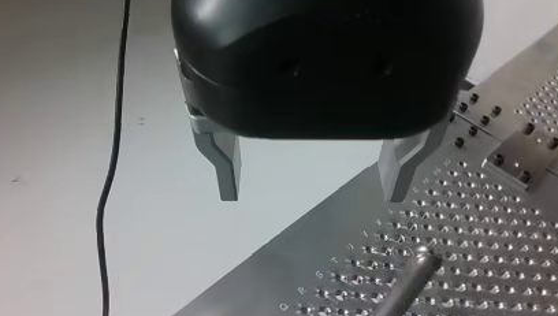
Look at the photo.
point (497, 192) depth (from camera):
41.3 cm
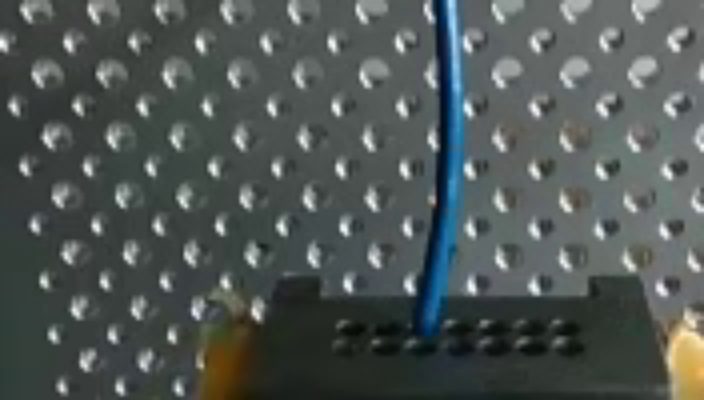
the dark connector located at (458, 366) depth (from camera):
12.0 cm
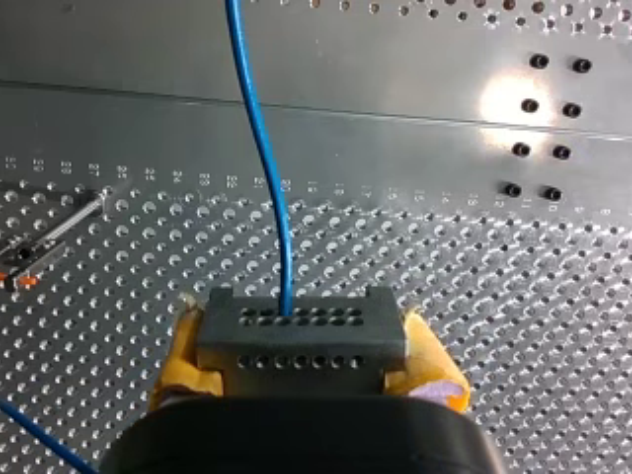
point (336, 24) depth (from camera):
40.9 cm
